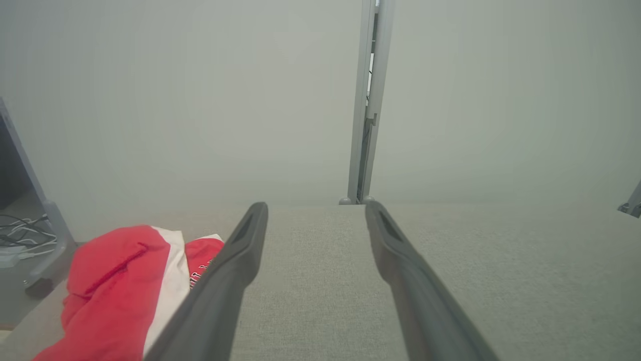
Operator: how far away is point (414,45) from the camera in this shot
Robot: Approx. 0.612 m
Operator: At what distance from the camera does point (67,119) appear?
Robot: Approx. 0.644 m
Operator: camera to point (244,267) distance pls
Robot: Approx. 0.079 m
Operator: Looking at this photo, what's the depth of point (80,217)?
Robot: Approx. 0.786 m
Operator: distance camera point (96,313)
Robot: Approx. 0.220 m
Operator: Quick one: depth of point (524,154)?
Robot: Approx. 0.744 m
